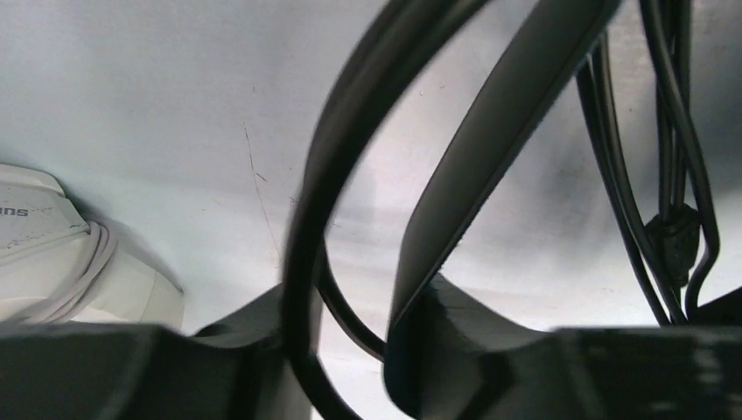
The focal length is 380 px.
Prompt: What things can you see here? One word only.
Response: Cables

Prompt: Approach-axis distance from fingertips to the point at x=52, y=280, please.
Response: 0.4 inches

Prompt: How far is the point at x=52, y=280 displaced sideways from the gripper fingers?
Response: 6.3 inches left

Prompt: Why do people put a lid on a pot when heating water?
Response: It traps heat and steam so the water boils faster.

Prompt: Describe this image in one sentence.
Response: A close-up wrist or gripper camera view shows black cables and a blurry black curved band over a scuffed pale surface, with a white object wrapped in a pale cord at the left edge.

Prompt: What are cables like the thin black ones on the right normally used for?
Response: Carrying power or data

